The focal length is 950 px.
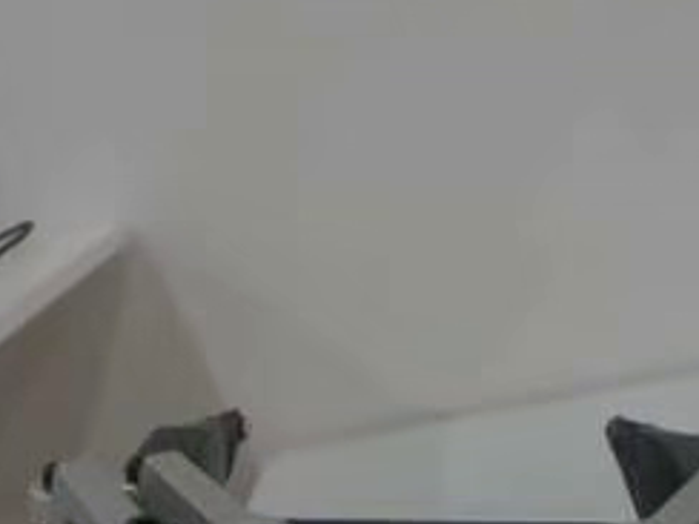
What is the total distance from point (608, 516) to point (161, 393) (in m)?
0.377

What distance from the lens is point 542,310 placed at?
706mm

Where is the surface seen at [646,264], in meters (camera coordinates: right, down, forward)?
(0.219, 0.002, 0.684)

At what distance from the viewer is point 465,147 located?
68.2 cm

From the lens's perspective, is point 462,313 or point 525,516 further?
point 462,313

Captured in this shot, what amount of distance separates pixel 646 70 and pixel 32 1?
0.454m

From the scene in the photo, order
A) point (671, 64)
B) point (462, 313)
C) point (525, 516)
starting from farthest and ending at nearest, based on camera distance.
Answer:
point (462, 313) > point (671, 64) > point (525, 516)

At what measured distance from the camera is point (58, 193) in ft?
2.443

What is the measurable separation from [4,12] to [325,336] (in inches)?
13.62

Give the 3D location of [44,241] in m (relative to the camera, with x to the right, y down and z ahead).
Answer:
(-0.227, -0.016, 0.715)

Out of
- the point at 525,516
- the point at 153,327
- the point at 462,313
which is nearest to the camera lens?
the point at 525,516

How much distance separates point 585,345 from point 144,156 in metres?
0.364

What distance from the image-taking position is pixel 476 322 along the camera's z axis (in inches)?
28.25

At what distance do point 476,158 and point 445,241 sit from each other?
67 mm

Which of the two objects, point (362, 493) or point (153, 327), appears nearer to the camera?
point (362, 493)

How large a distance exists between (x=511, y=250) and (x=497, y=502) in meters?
0.186

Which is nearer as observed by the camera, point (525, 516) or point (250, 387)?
point (525, 516)

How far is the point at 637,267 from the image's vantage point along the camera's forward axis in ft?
2.248

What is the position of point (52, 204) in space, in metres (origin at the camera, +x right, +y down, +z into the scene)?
(-0.231, -0.046, 0.748)

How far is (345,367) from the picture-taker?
0.745m

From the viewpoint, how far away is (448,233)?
2.304 ft

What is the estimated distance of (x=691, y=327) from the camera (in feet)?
2.268

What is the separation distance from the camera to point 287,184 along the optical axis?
0.712 m
